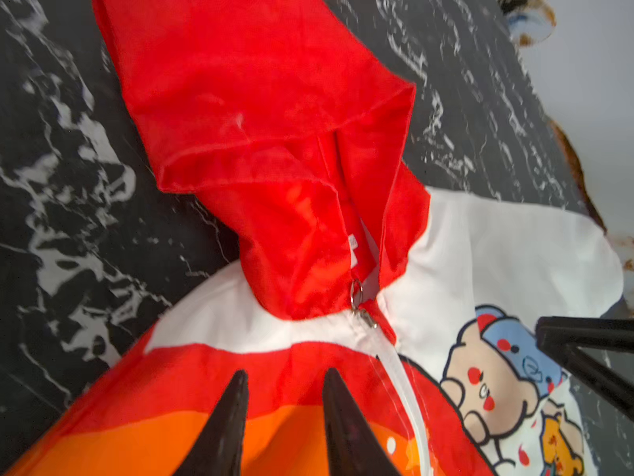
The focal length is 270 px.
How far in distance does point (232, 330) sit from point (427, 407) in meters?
0.160

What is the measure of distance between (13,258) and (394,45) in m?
0.354

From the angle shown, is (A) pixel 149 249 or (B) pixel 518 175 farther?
(B) pixel 518 175

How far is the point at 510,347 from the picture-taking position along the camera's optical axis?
258mm

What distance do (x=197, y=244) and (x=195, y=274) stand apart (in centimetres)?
1.7

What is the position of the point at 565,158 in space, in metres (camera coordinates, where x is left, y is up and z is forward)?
(-0.378, 0.115, 0.449)

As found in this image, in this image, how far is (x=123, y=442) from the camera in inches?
4.22

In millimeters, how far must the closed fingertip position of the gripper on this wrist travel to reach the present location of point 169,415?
68

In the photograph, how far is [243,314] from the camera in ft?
0.477

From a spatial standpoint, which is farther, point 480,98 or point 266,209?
point 480,98

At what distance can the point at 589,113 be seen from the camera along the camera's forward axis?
452mm

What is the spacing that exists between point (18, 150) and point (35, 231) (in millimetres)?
41

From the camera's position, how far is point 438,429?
8.29 inches

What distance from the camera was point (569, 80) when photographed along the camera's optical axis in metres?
0.453

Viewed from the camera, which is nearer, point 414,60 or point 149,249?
point 149,249

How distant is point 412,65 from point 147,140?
287 millimetres

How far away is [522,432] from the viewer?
0.251 m

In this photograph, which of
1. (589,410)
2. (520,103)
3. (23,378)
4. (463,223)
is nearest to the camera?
(23,378)

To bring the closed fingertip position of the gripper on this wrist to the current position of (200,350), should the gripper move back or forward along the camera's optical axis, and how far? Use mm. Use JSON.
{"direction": "forward", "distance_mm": 35}

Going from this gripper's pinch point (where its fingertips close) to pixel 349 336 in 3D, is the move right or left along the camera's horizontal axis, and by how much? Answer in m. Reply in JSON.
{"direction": "right", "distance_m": 0.031}

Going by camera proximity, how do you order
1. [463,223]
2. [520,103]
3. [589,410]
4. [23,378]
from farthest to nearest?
[520,103] > [589,410] > [463,223] > [23,378]

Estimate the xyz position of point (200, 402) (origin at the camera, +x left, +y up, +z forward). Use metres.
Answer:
(0.057, -0.075, 0.126)

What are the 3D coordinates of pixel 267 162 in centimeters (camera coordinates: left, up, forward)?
(2.9, 4.0, 14.9)

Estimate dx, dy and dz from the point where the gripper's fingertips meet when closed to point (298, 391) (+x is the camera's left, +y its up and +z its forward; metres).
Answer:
(0.002, -0.036, 0.062)

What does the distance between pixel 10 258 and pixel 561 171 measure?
1.990ft

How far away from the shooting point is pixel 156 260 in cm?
14.6

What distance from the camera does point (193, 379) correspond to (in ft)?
0.412
